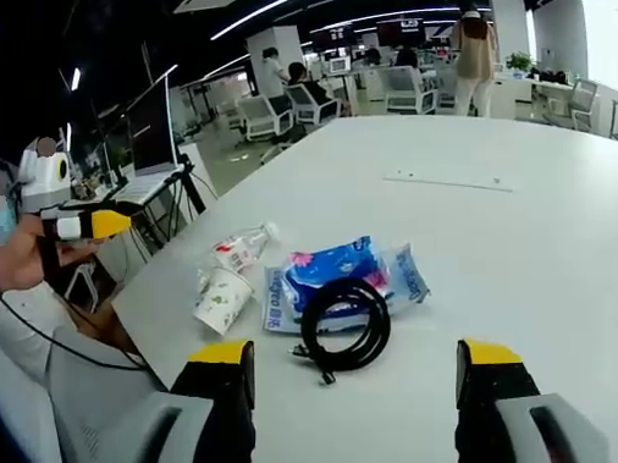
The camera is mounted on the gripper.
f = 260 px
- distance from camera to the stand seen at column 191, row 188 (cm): 77.1
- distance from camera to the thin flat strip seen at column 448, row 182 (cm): 46.7
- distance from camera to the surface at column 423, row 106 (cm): 228.3
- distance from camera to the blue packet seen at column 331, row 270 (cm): 34.3
